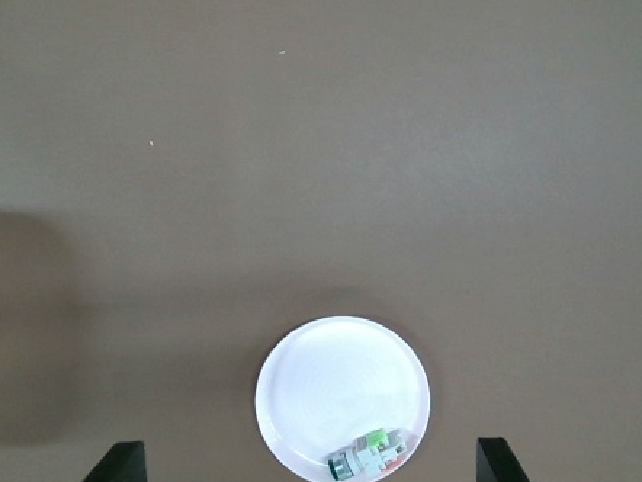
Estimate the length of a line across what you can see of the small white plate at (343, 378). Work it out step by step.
Real size ≈ 18.3 cm
Edge pixels: (256, 402), (429, 402)
Apparent size = 429 − 256 = 173 px
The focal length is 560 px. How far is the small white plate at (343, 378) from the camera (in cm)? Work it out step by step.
Depth = focal length × real size / apparent size = 560 × 18.3 / 173 = 59.2 cm
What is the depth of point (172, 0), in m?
0.580
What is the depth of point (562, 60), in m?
0.584
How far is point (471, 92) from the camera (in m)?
0.586
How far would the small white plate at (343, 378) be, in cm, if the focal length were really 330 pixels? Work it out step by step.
Depth = focal length × real size / apparent size = 330 × 18.3 / 173 = 34.9 cm
